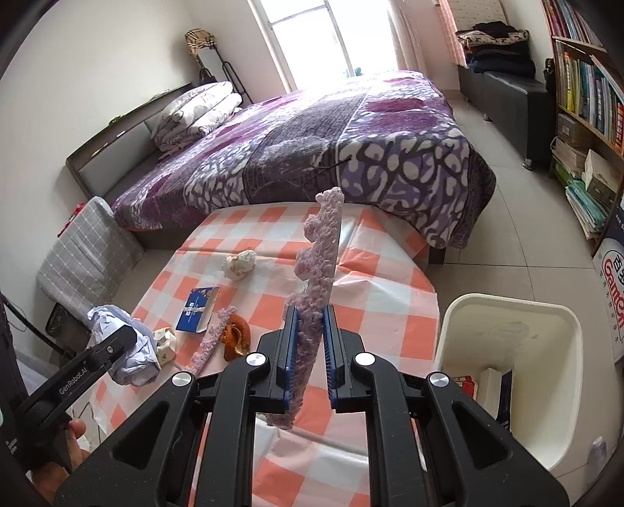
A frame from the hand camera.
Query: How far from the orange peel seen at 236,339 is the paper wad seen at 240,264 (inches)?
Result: 5.2
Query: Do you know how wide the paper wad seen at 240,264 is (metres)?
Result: 0.041
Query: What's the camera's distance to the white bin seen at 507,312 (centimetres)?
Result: 23.7
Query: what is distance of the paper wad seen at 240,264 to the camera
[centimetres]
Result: 39.5
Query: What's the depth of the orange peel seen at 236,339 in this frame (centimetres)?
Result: 31.7
